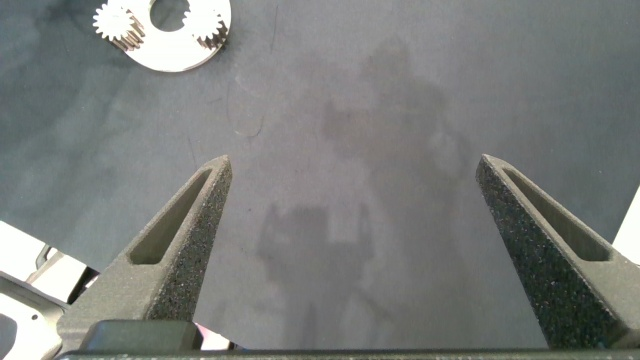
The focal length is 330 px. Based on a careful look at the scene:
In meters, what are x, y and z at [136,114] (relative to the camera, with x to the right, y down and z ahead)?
(-0.219, -0.077, 0.376)

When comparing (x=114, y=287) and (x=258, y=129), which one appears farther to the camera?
(x=258, y=129)

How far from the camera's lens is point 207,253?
0.328 feet

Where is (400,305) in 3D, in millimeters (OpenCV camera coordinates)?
(90, 148, 382)

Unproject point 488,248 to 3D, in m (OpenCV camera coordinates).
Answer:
(0.199, 0.082, 0.391)

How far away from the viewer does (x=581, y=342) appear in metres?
0.073

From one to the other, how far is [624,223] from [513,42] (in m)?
0.265

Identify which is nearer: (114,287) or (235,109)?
(114,287)

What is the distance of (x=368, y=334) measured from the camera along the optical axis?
0.379 m

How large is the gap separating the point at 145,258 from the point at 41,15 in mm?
460

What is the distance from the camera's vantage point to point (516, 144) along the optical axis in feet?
1.306

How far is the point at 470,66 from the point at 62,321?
0.442 metres

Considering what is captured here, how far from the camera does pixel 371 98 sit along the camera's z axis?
39.1 cm

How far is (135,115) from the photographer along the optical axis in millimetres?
376

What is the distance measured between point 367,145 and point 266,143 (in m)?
0.120

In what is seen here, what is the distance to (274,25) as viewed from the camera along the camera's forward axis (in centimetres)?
38.9

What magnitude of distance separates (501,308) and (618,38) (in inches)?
14.69

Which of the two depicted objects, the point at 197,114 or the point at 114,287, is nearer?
the point at 114,287

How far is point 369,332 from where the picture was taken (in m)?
0.379

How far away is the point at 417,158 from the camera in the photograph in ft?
1.283

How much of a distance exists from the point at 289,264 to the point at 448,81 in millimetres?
293
